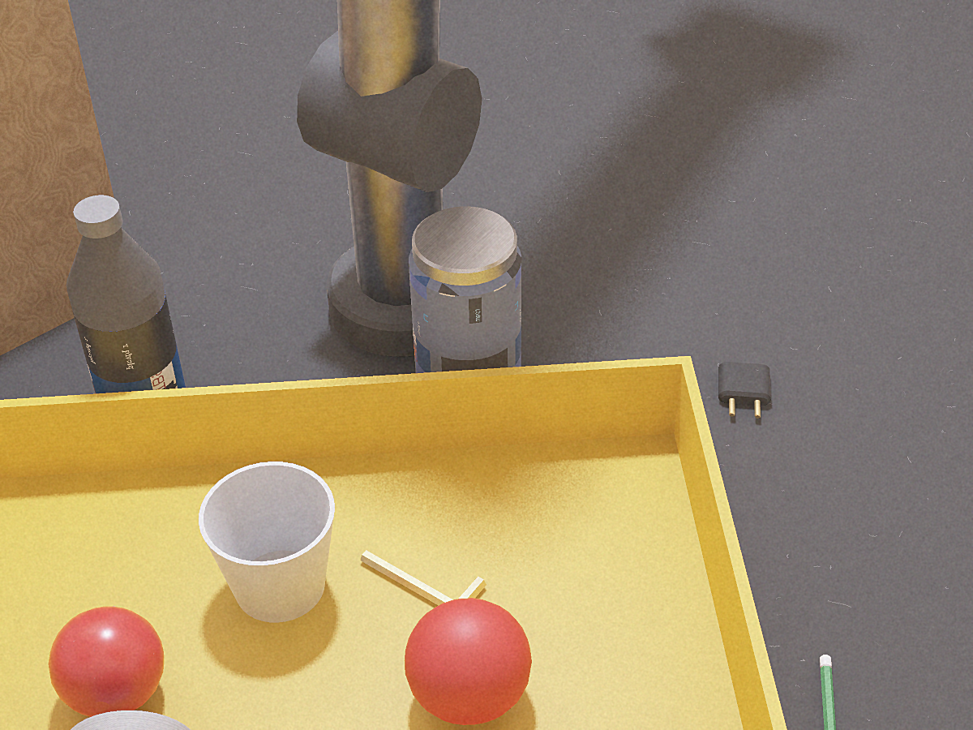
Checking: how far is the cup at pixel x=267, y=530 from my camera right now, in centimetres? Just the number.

101.0

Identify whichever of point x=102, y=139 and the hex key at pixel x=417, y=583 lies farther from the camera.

point x=102, y=139

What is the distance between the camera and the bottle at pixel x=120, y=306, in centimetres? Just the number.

100.4

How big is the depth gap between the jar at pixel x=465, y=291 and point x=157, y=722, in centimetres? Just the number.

18.4

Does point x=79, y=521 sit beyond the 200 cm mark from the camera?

no

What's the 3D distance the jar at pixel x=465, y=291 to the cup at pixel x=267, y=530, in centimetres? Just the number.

21.3

